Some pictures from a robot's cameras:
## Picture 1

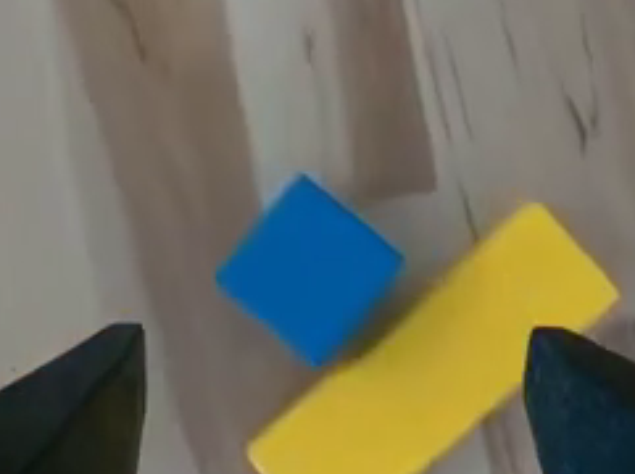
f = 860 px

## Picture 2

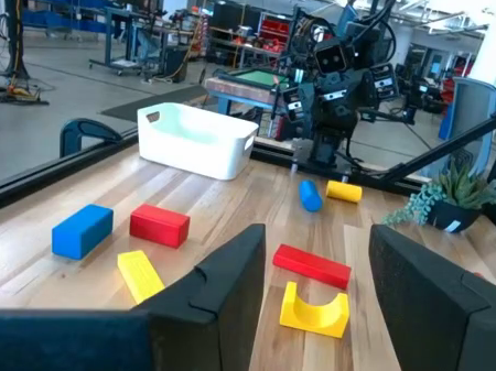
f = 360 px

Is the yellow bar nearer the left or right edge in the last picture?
Left.
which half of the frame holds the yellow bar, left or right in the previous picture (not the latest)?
Right.
